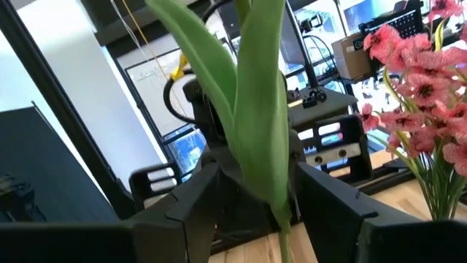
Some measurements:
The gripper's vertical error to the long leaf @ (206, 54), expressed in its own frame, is 0.051 metres up.
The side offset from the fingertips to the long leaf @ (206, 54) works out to 0.023 metres left.
